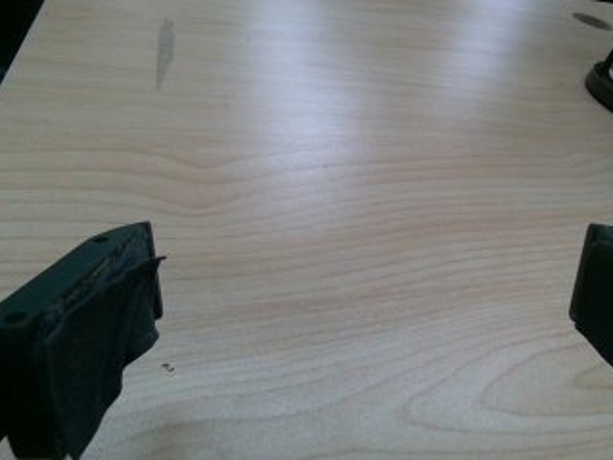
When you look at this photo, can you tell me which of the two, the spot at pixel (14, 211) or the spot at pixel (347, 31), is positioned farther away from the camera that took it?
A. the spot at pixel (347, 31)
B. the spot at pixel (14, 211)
A
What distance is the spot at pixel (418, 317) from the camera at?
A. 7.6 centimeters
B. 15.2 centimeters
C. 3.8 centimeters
B
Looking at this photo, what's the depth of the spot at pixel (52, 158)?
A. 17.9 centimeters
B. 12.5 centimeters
A
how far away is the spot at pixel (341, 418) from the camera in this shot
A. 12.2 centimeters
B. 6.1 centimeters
A
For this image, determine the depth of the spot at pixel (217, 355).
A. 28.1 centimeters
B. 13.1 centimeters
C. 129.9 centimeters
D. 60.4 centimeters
B
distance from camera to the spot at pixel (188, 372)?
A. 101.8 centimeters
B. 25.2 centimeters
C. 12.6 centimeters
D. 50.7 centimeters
C
